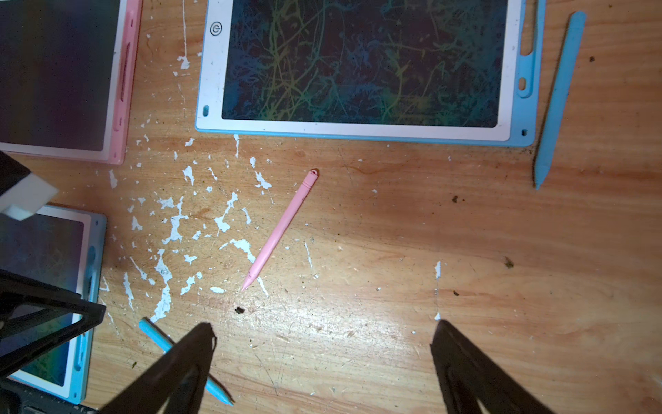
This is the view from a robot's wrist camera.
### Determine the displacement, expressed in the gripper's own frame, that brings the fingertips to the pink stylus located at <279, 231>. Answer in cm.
The TCP reaches the pink stylus located at <279, 231> after a tool-frame translation of 4.1 centimetres left, 2.5 centimetres down and 11.0 centimetres forward.

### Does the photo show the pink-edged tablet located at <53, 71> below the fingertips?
No.

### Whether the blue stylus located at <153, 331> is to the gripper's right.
No

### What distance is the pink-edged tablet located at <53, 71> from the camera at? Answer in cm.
Roughly 27.3 centimetres from the viewpoint.

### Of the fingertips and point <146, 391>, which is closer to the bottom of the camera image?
Point <146, 391> is nearer the bottom of the camera image than the fingertips.

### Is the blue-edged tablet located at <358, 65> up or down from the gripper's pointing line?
Move up.

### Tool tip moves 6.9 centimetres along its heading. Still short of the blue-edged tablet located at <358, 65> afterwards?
Yes

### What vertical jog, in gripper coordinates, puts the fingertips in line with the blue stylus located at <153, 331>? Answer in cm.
The gripper's vertical error to the blue stylus located at <153, 331>, expressed in its own frame, is 12.1 centimetres down.

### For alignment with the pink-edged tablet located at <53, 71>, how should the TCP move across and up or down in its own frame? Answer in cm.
The gripper should go 32.3 centimetres left and 9.5 centimetres up.

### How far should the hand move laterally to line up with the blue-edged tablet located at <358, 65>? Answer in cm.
It comes to 2.6 centimetres right.

